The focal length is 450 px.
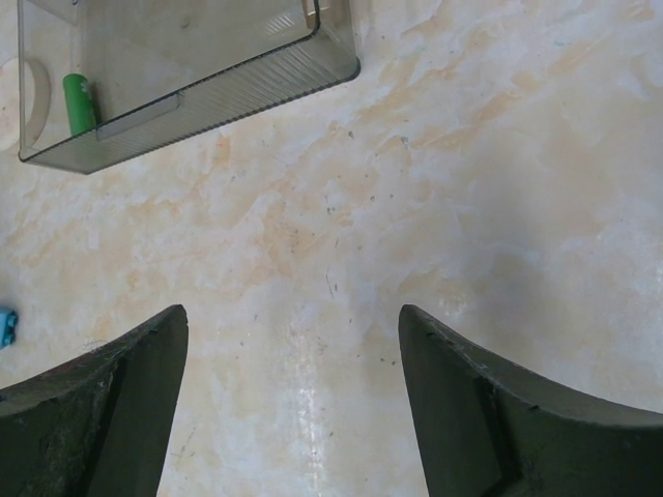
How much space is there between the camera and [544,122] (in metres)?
0.20

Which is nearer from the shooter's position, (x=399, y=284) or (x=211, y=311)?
(x=399, y=284)

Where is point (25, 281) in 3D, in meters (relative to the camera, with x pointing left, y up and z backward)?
(0.264, -0.028, -0.367)

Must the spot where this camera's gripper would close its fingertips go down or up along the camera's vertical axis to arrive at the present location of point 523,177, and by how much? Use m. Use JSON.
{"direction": "up", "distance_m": 0.052}

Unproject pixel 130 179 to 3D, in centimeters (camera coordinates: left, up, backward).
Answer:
(14.7, 5.0, -31.6)

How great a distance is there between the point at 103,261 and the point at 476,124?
0.27m

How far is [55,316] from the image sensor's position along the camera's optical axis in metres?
0.34

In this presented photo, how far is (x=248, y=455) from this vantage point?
0.25 meters

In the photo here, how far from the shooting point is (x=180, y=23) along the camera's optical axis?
306mm

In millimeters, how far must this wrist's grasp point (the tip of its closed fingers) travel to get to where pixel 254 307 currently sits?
114

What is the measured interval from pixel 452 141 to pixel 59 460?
197 millimetres

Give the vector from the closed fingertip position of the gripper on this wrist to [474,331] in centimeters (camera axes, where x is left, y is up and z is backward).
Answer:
(-7.6, -1.5, -5.4)

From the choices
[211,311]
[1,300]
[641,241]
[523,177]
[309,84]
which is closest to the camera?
[641,241]

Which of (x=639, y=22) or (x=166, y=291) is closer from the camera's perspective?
(x=639, y=22)

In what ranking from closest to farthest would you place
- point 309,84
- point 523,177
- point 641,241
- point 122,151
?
point 641,241 → point 523,177 → point 309,84 → point 122,151

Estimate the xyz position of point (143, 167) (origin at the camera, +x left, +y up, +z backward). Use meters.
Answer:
(0.134, 0.058, -0.312)

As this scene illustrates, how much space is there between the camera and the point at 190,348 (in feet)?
0.91

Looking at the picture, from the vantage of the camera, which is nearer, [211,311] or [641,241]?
[641,241]

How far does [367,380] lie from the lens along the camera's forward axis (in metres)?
0.22

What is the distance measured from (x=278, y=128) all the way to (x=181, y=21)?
0.408ft

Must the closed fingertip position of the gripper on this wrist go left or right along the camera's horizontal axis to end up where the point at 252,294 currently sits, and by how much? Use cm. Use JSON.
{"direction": "left", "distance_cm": 3.3}

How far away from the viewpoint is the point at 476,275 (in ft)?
0.67

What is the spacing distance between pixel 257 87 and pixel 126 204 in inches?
5.65

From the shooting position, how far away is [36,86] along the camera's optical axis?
36.9 centimetres

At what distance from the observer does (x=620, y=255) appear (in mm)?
181

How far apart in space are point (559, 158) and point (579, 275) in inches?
1.95

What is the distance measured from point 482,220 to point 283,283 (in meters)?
0.11
